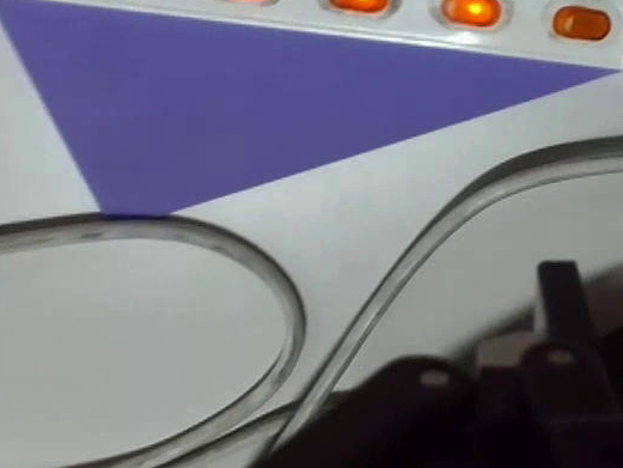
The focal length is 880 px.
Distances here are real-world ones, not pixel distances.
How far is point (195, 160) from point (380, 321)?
0.11m

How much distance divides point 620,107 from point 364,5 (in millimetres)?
126

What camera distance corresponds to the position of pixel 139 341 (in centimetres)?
44.4

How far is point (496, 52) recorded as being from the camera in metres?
0.33

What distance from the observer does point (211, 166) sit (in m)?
0.40

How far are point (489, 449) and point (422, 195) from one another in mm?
285

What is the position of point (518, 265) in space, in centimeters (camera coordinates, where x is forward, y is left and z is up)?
(40.6, -9.8, -1.5)

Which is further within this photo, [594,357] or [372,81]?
[372,81]

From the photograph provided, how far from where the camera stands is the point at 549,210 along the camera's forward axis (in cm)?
39.2

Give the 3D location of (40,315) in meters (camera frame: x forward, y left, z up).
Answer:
(0.442, 0.124, -0.038)

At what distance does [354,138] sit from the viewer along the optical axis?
0.39 metres

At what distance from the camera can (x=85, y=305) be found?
1.435ft

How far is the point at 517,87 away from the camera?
368 millimetres

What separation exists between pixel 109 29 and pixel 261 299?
0.450ft

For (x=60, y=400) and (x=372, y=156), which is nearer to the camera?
(x=372, y=156)

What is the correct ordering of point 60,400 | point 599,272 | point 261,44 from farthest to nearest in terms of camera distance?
point 60,400
point 599,272
point 261,44

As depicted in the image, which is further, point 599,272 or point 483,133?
point 599,272

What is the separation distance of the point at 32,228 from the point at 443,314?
190 mm

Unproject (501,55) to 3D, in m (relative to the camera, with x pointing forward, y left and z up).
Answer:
(0.363, -0.080, 0.076)

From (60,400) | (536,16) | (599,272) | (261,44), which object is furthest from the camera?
(60,400)

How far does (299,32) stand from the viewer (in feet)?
1.21

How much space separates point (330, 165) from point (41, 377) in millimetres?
181

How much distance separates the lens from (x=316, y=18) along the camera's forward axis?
0.33m
